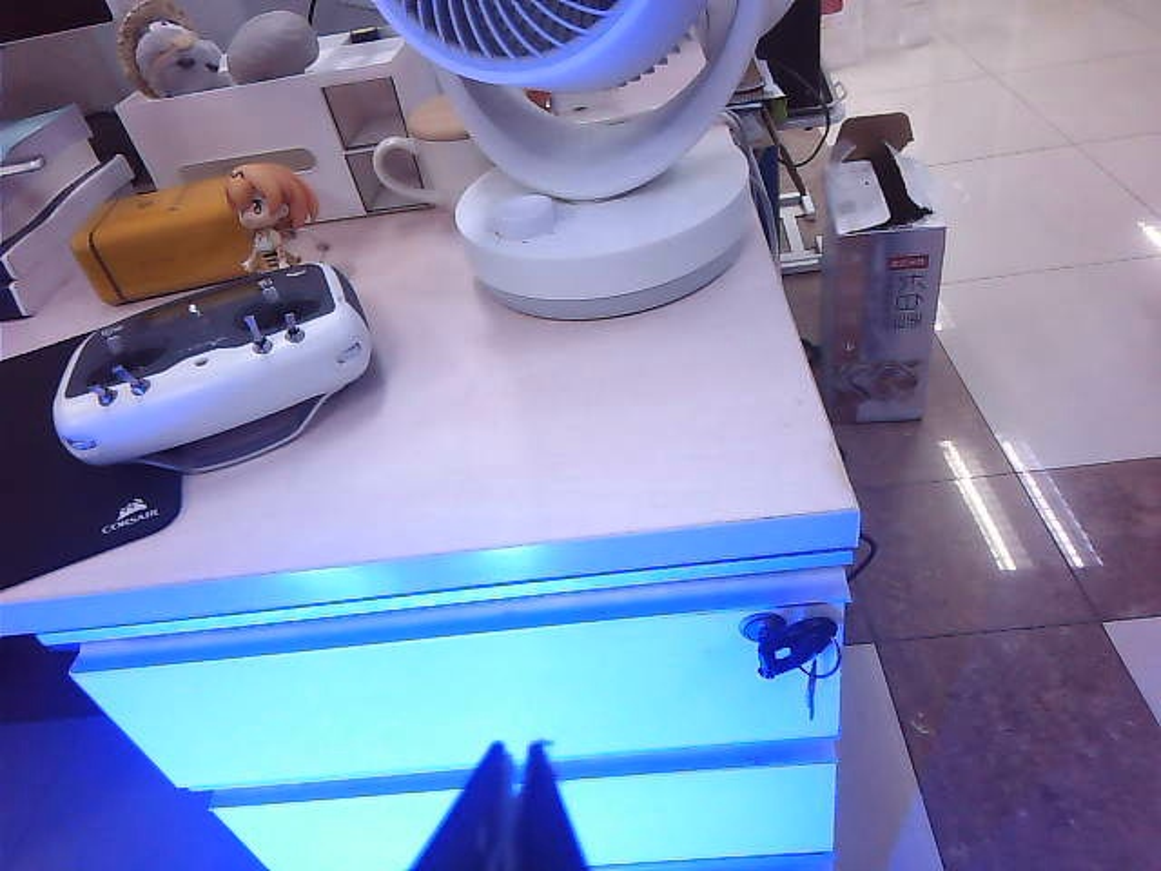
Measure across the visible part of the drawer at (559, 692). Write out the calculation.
Real size ≈ 39.6 cm
Endpoints: (116, 723), (804, 676)
Size in the image = sqrt((804 - 116)^2 + (723 - 676)^2) = 690 px
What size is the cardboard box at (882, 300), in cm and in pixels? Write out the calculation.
Real size ≈ 54.5 cm
Endpoints: (879, 419), (888, 114)
Size in the image = sqrt((888 - 879)^2 + (419 - 114)^2) = 305 px
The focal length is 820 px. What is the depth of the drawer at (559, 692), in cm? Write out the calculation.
Depth = focal length * real size / size in the image = 820 * 39.6 / 690 = 47.1 cm
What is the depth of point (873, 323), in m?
1.430
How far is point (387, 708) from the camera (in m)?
0.474
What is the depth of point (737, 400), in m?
0.447
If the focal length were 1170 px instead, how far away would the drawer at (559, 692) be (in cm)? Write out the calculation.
Depth = focal length * real size / size in the image = 1170 * 39.6 / 690 = 67.1 cm
